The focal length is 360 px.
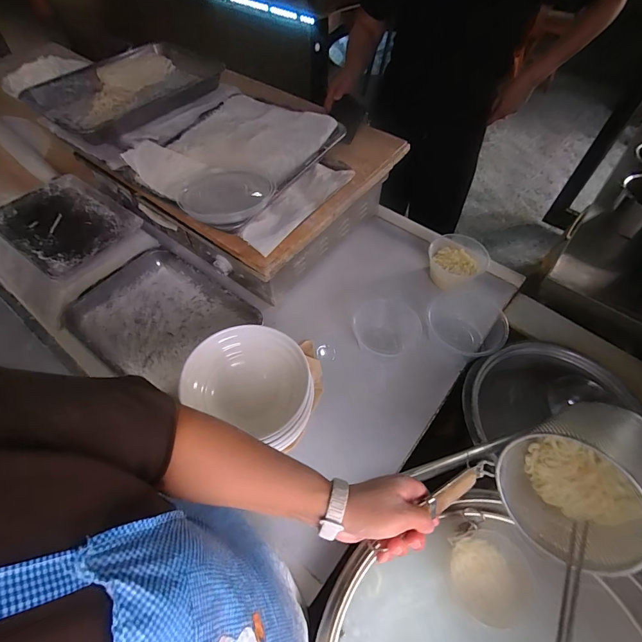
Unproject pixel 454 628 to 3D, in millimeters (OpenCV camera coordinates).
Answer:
(240, 557, 649)

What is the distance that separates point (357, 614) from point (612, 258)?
44.17 inches

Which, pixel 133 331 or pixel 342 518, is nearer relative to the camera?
pixel 342 518

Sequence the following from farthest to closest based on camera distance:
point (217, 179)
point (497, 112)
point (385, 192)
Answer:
point (385, 192), point (497, 112), point (217, 179)

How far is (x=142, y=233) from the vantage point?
0.922m

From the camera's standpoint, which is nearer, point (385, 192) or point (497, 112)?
point (497, 112)

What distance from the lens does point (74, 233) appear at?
3.015 ft

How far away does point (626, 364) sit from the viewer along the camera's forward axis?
82.2cm

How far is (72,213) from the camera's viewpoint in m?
0.966

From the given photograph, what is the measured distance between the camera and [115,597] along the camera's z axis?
0.660 ft

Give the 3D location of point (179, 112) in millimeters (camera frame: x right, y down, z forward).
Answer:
(-332, -488, 849)

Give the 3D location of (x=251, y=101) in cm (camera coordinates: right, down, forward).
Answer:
(-16.6, -52.2, 86.3)

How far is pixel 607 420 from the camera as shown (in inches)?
19.11

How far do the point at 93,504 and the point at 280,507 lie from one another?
0.186 meters

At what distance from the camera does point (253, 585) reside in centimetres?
36.2

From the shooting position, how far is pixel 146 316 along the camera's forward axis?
0.890m

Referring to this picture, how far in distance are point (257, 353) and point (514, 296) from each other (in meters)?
0.695

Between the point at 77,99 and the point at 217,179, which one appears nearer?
the point at 217,179

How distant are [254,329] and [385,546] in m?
0.403

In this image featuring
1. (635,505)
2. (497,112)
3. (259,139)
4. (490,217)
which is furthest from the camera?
(490,217)

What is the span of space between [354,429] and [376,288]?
395mm

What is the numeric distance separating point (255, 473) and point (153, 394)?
0.434 ft

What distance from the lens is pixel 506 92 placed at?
102.3 centimetres
